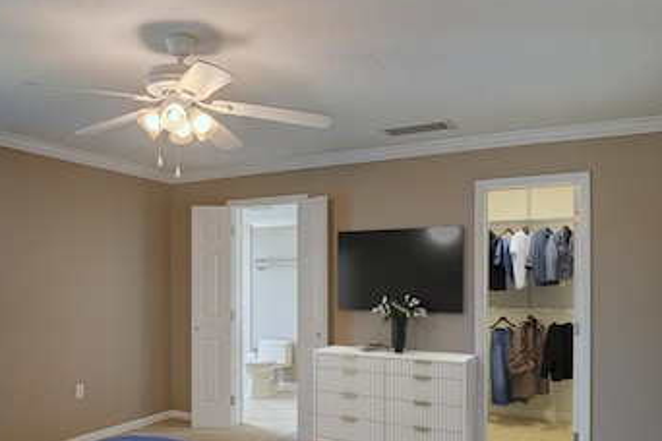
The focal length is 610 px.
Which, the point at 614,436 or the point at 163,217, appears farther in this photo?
the point at 163,217

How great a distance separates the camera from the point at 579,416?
168 inches

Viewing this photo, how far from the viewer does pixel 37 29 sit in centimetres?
256

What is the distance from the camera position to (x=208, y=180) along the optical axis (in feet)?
18.8

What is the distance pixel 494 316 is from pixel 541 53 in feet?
12.7

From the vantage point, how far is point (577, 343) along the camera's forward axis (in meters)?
4.36

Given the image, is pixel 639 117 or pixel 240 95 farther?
pixel 639 117

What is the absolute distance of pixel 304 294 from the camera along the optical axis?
17.0 feet

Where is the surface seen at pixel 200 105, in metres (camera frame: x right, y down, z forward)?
(-0.61, -0.52, 2.83)

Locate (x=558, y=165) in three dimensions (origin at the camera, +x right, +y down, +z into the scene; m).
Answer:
(1.56, -0.36, 4.52)

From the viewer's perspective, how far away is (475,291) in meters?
4.66

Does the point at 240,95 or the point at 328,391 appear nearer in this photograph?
the point at 240,95

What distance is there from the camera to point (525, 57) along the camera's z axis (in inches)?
123

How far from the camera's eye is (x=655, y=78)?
11.5ft

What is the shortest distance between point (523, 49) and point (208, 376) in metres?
3.81

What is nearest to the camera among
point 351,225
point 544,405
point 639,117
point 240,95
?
point 240,95

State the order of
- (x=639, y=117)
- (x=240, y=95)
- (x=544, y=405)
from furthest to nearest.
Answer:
(x=544, y=405) > (x=639, y=117) > (x=240, y=95)

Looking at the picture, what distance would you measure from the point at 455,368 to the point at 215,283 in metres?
2.36

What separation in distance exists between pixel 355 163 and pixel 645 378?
2.59 meters

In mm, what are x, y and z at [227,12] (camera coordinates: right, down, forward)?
(-423, -818, 2510)

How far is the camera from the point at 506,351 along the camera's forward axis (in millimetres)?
6073

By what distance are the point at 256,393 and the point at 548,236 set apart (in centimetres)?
357

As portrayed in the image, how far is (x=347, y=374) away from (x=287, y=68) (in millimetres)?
2416
